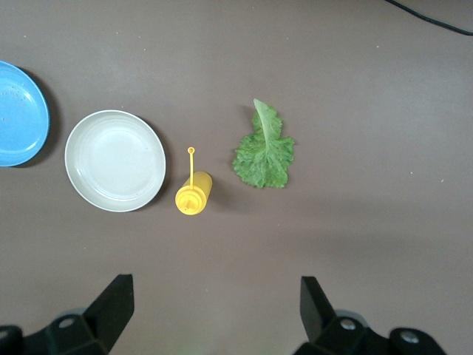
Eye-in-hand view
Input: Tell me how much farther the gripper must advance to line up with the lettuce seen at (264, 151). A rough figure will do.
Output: 15 inches
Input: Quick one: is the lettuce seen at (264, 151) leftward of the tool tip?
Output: no
